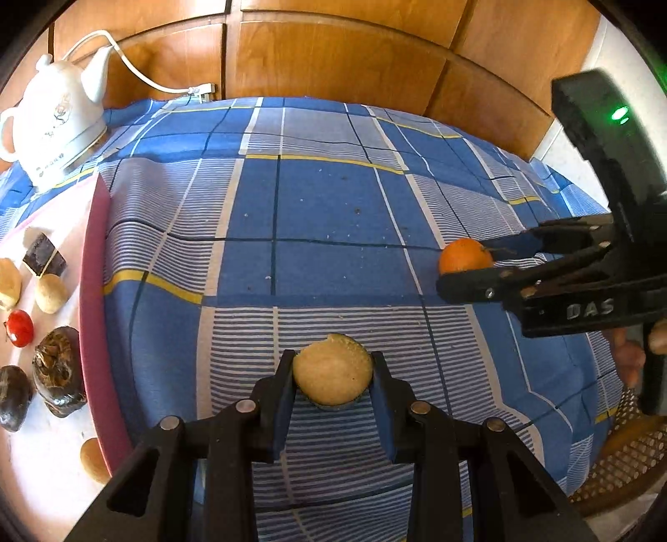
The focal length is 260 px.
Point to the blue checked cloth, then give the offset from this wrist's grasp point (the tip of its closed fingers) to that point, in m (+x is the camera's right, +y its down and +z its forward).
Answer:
(334, 217), offset (0.002, -0.090, 0.058)

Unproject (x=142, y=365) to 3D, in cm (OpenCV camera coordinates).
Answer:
(-8.5, 3.4, 8.9)

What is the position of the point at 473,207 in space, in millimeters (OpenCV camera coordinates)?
(160, -94, 247)

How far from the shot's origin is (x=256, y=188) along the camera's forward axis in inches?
7.52

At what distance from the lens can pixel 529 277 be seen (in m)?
0.086

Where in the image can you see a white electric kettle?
[58,121]

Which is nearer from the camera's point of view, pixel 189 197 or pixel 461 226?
pixel 189 197

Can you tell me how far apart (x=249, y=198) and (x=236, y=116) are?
18.4 centimetres

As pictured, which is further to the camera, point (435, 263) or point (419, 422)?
point (435, 263)

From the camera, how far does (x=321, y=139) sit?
25.3 cm

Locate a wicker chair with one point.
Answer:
(625, 459)

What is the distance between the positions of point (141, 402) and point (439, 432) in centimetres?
11.6

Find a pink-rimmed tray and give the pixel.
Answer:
(94,292)

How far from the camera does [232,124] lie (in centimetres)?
24.4

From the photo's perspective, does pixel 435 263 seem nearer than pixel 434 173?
Yes

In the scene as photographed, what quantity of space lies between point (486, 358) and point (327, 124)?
12.34 inches

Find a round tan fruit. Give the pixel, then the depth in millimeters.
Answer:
(332,373), 99 millimeters

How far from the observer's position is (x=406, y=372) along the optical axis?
0.133m

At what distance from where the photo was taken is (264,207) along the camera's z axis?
0.594 ft

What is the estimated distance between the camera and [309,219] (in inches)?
7.18

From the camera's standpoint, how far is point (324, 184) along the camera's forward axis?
0.686 feet

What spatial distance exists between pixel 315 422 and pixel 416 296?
0.102 m
